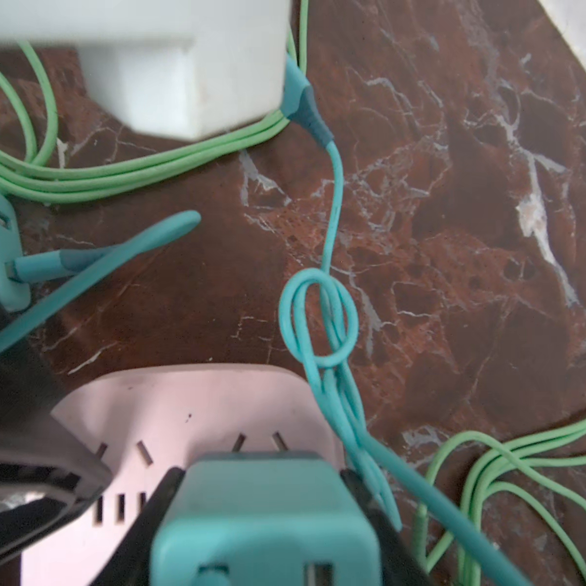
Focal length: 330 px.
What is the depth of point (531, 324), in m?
0.181
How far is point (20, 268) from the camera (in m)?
0.110
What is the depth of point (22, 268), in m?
0.110
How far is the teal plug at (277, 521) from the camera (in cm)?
6.1
